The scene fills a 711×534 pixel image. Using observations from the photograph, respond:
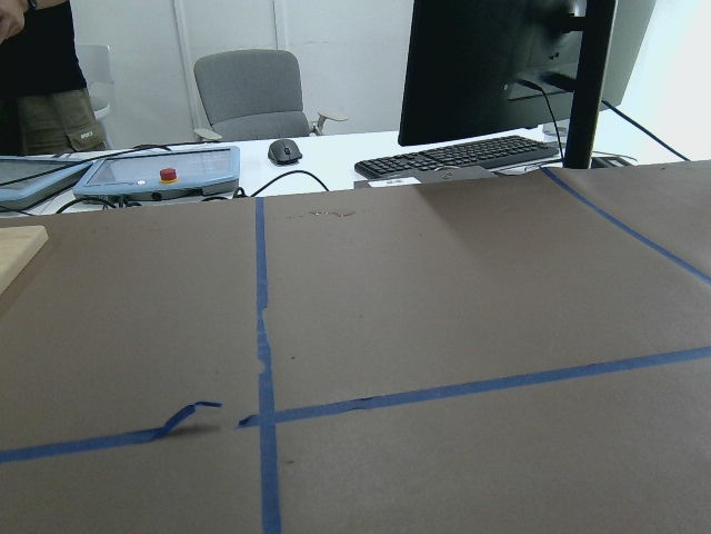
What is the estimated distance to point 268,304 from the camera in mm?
447

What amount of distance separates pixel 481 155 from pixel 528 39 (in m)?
0.36

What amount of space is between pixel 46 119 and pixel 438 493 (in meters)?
1.62

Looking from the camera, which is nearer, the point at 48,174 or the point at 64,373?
the point at 64,373

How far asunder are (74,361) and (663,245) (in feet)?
1.82

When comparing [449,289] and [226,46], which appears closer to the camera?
[449,289]

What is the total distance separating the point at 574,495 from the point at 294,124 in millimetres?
2034

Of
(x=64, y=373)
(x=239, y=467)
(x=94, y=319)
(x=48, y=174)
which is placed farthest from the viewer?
(x=48, y=174)

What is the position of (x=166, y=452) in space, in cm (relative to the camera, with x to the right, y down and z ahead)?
(-11.3, 11.1, 30.5)

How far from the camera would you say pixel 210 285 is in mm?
477

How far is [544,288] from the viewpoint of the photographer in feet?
1.51

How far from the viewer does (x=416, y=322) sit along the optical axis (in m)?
0.42

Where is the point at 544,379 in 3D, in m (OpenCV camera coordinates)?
(0.130, 0.079, 0.355)

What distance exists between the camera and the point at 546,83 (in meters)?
0.81

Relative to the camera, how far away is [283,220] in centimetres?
60.5

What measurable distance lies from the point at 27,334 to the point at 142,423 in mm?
162

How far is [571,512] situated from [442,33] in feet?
1.96

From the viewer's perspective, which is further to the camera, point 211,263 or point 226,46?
point 226,46

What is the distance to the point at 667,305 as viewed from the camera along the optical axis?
434mm

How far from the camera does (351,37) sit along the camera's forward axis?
94.76 inches

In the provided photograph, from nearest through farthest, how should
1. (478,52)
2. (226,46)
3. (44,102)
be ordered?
(478,52)
(44,102)
(226,46)

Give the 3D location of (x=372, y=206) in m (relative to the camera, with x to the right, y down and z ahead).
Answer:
(0.020, -0.074, 0.642)

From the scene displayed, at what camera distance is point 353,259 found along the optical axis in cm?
51.7
